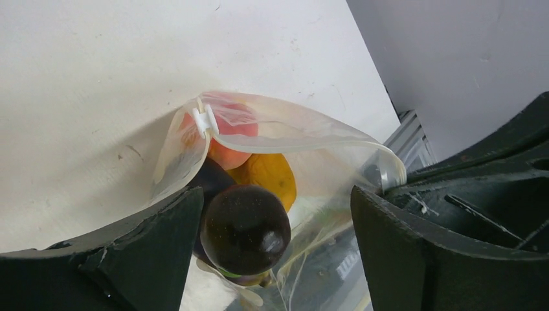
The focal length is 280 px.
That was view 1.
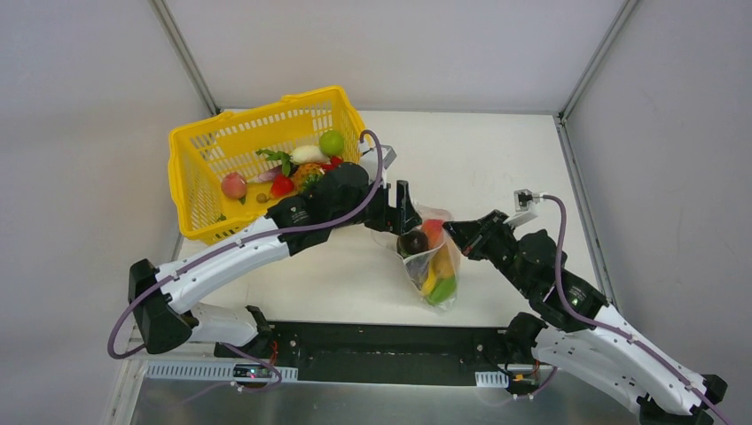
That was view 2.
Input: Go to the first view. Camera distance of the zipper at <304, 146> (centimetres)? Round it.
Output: Around 15 centimeters.
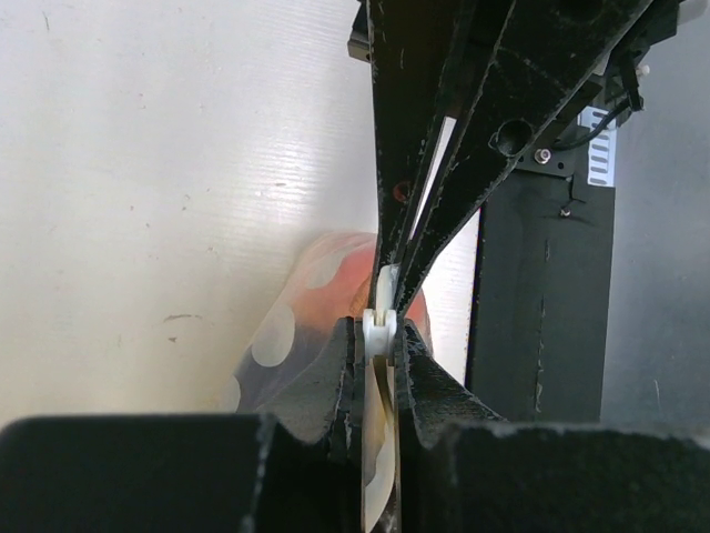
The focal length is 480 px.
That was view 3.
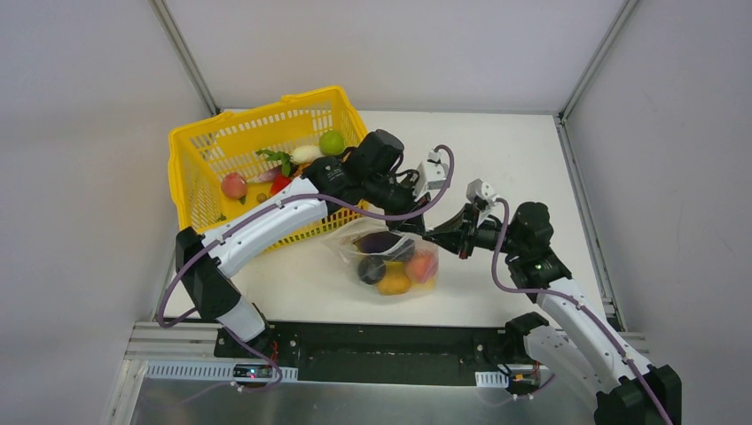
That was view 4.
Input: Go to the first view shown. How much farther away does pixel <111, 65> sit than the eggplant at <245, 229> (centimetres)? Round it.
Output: Around 14 centimeters.
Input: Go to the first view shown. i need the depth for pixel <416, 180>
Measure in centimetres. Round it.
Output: Around 16 centimeters.
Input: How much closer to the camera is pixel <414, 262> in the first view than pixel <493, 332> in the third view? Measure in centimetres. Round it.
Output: 33 centimeters.
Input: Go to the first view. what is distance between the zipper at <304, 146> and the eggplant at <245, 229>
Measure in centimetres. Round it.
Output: Around 7 centimeters.
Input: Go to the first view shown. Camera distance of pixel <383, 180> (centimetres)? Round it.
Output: Around 15 centimeters.
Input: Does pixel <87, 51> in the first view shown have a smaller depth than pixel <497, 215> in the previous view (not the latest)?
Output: Yes.
